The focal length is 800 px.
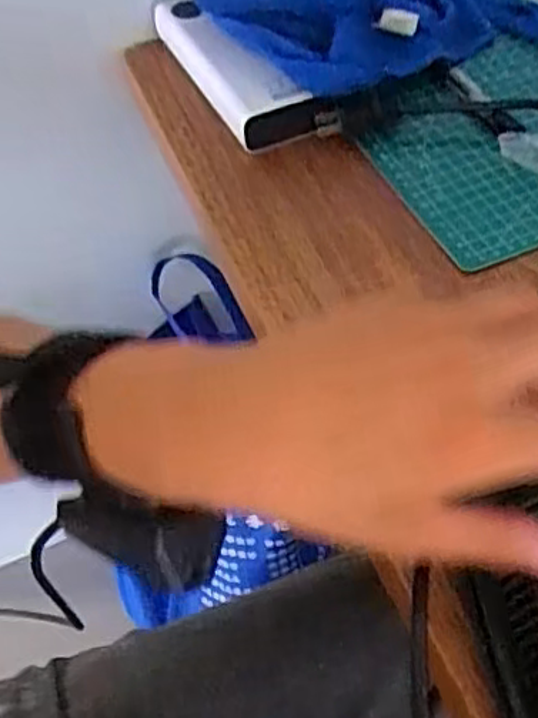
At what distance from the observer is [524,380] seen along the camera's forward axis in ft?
0.83

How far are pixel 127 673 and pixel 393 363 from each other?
33.4 centimetres

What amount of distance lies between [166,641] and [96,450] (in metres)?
0.28

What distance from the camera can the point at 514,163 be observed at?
0.50m

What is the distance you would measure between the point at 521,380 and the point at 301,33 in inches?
15.09

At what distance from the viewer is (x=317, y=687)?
1.580 feet

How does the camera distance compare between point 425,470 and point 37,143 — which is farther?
point 37,143

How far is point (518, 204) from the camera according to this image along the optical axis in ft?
1.59

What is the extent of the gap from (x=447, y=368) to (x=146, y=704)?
1.091 feet

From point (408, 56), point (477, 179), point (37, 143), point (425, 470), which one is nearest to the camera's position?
point (425, 470)

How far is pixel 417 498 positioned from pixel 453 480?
0.01 metres

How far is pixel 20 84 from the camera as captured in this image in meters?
0.83

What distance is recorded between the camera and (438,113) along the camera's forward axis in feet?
1.75

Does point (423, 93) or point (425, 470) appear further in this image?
point (423, 93)

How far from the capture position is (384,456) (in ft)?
0.82

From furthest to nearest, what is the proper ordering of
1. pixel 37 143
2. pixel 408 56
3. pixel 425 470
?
1. pixel 37 143
2. pixel 408 56
3. pixel 425 470

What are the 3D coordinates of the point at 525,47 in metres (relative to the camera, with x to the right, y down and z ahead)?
(0.185, -0.219, 0.580)

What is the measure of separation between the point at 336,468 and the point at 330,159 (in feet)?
1.03

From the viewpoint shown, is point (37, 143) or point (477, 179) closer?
point (477, 179)

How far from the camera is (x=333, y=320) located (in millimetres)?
272

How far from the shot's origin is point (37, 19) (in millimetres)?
757

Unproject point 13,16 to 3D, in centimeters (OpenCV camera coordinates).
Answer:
(-20.7, -28.1, 74.8)

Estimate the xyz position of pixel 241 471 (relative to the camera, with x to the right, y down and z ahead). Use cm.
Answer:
(-0.8, 3.7, 26.1)
